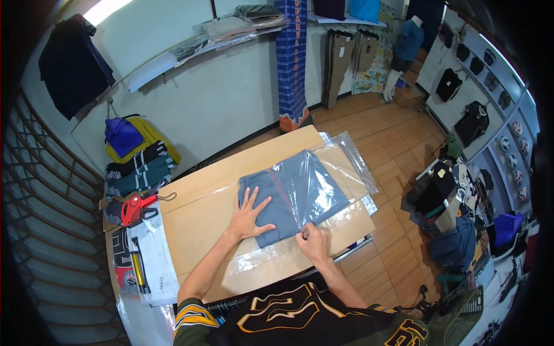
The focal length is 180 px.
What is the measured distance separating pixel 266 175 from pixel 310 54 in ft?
5.325

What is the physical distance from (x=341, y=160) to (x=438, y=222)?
1348mm

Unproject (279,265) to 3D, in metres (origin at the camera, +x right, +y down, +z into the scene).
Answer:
(0.019, 0.286, 0.523)

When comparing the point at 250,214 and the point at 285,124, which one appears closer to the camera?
the point at 250,214

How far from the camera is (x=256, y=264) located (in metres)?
0.530

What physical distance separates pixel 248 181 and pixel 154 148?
2.336 ft

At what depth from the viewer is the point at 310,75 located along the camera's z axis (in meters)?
1.683

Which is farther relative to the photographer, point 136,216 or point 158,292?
point 136,216

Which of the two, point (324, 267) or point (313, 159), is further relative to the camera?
point (313, 159)

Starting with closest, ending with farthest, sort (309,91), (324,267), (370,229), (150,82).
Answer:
(324,267) < (370,229) < (150,82) < (309,91)

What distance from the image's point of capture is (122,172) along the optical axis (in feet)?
2.596

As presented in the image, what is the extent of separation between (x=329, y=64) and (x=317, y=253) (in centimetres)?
176.8

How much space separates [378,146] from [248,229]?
1.866 metres

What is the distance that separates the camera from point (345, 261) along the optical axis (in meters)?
1.360

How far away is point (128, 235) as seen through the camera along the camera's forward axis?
0.577m

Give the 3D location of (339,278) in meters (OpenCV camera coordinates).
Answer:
(0.184, 0.287, 0.416)

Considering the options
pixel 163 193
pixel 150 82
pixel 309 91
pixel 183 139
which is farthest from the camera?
pixel 309 91

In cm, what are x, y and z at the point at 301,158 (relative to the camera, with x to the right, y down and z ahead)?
(9.8, -6.9, 63.0)

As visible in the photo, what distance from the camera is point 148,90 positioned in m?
1.057

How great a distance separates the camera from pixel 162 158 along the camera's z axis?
86.9cm

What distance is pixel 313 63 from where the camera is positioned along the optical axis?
163.3 cm

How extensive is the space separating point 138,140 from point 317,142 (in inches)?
50.66

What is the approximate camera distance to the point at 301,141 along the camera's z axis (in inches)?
27.38
